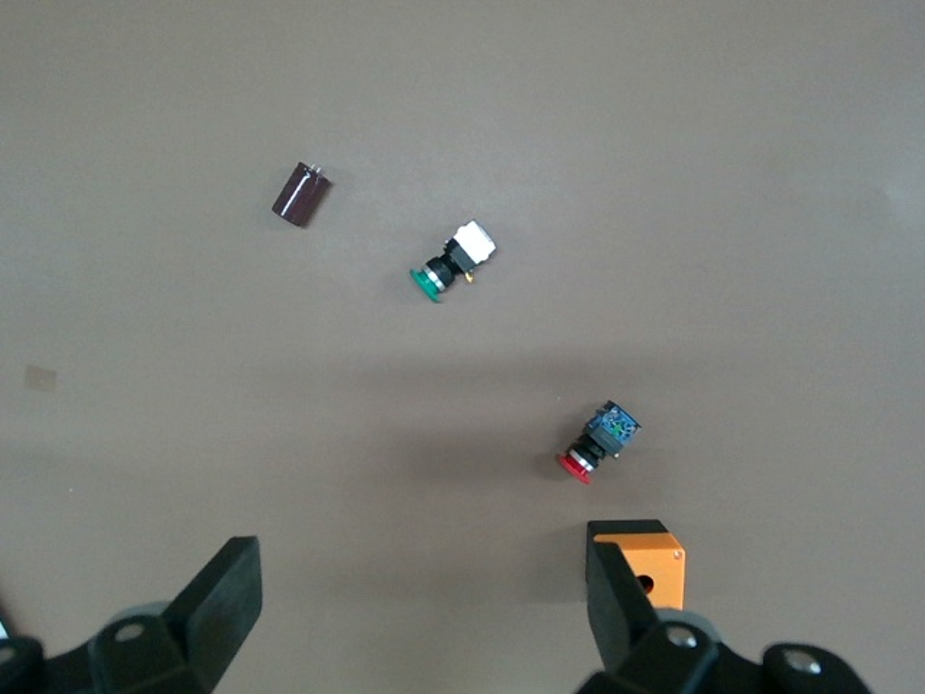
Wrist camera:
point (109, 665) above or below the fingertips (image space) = below
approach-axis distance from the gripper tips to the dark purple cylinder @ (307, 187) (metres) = 0.355
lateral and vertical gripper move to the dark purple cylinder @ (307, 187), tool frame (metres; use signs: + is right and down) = -0.127, -0.164
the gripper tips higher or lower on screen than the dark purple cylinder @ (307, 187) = lower
